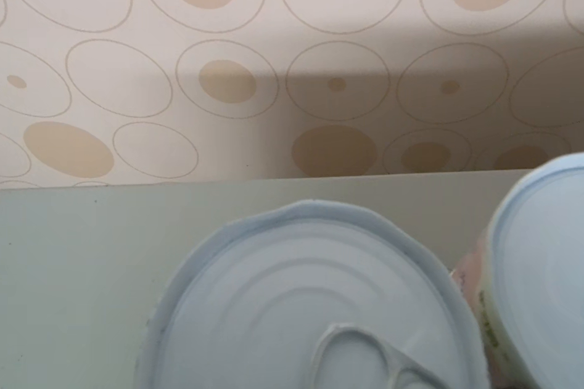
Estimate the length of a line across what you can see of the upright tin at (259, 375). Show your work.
True size ~ 7.5 cm
Endpoints: (133, 375), (488, 375)
Apparent size = 488 - 133 = 355 px
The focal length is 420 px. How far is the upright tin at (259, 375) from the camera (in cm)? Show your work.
Depth = focal length * true size / apparent size = 420 * 7.5 / 355 = 8.9 cm
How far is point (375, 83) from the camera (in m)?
0.410
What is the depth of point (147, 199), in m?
0.183
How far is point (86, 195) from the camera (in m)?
0.185
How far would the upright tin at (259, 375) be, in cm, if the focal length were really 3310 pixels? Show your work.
Depth = focal length * true size / apparent size = 3310 * 7.5 / 355 = 69.9 cm
